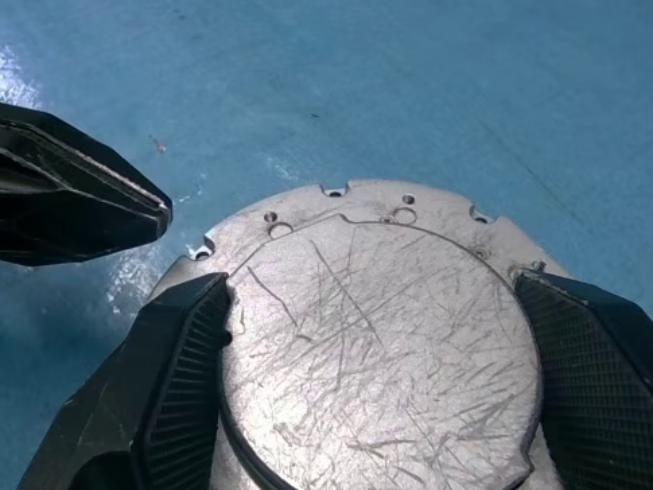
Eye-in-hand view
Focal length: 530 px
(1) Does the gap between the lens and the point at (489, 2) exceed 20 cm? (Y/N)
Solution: Y
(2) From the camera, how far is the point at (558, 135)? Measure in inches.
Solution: Approximately 7.5 in.
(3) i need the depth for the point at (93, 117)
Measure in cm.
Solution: Depth: 19.2 cm.
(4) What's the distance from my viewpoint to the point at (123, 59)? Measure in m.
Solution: Somewhere near 0.213 m.
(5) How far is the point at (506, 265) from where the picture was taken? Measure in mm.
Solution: I'd say 107 mm.
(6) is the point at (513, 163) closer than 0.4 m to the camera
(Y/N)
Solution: Y
